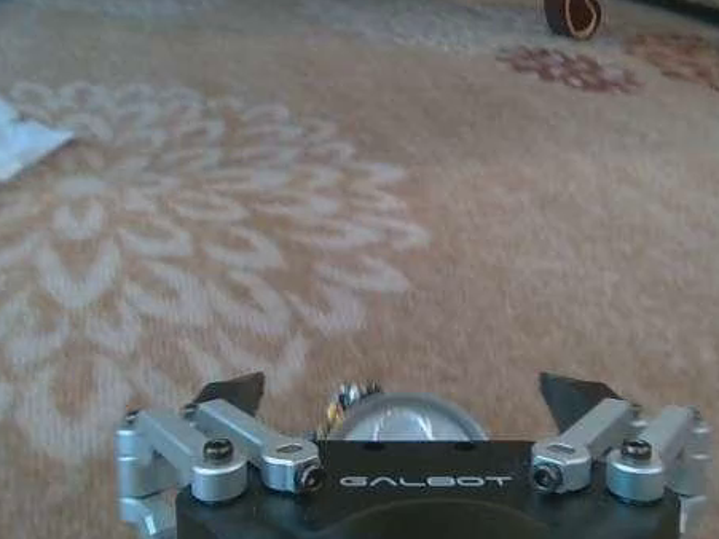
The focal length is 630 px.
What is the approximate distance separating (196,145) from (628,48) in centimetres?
81.4

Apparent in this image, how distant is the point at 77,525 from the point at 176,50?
59.7 centimetres

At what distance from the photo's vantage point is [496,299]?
356mm

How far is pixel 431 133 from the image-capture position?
56.6 cm

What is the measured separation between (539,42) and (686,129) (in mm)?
375

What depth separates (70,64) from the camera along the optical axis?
617 mm

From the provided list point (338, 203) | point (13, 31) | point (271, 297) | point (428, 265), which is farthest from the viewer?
point (13, 31)

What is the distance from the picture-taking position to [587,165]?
1.783 feet

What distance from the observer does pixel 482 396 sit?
0.287 meters

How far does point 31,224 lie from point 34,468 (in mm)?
183

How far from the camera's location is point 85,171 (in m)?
0.429

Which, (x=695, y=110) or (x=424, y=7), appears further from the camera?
(x=424, y=7)

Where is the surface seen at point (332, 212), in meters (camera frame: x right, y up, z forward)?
(-0.018, 0.038, 0.420)

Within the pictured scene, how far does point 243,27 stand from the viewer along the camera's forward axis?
32.23 inches

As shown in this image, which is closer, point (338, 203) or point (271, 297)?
point (271, 297)

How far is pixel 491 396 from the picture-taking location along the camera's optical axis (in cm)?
28.8

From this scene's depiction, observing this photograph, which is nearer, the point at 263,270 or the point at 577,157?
the point at 263,270

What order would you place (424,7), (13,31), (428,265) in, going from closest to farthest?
(428,265), (13,31), (424,7)

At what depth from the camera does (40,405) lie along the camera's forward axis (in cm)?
25.6

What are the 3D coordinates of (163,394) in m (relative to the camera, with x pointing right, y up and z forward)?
(-0.083, -0.053, 0.268)

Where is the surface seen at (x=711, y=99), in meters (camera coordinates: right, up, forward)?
(0.459, 0.221, 0.787)

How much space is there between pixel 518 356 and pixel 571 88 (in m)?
0.549

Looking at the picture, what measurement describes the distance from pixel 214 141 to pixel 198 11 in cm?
46.8
